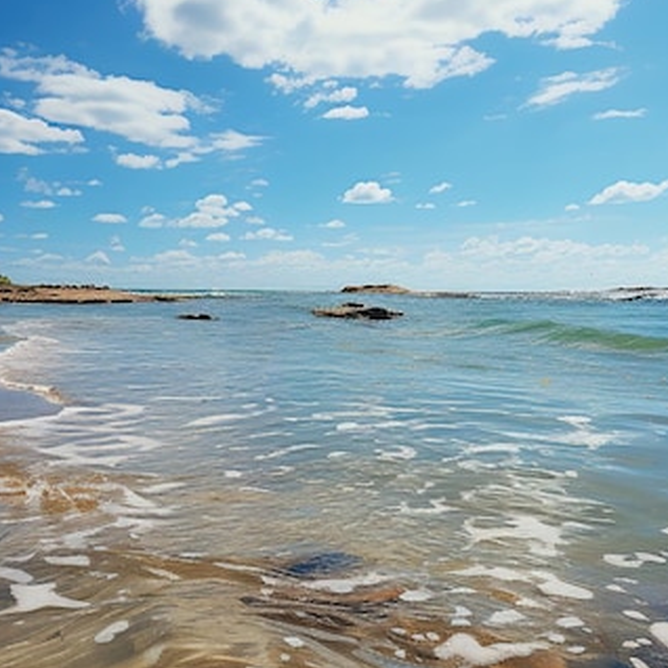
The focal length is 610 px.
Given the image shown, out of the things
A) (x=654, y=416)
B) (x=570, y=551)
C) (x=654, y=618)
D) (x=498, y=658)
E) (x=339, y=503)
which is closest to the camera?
(x=498, y=658)

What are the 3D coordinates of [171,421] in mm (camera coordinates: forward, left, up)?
(8338, 2314, -1265)

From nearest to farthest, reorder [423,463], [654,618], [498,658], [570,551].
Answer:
[498,658] < [654,618] < [570,551] < [423,463]

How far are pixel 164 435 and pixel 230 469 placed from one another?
1.78 m

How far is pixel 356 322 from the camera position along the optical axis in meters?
37.8

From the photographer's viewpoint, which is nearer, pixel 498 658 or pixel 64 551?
pixel 498 658

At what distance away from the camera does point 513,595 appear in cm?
365

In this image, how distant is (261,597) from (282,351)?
15915mm

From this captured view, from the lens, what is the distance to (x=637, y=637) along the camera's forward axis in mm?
3243

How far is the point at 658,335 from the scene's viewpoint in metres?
24.1

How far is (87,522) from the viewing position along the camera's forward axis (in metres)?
4.44

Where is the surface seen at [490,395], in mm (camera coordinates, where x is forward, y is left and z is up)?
(11549, -2834, -1214)

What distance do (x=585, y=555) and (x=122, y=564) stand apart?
311 centimetres

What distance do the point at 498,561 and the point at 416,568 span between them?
603 millimetres

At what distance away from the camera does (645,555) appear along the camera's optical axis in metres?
4.37

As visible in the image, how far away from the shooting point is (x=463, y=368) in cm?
1591

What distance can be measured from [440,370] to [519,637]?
12.2 metres

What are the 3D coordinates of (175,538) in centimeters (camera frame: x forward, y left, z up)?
(419, 114, -148)

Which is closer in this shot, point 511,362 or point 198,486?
point 198,486

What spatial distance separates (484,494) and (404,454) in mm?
1439

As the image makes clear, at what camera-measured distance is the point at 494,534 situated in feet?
15.2

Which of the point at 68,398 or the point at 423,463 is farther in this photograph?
the point at 68,398

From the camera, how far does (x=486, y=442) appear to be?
7.71 metres
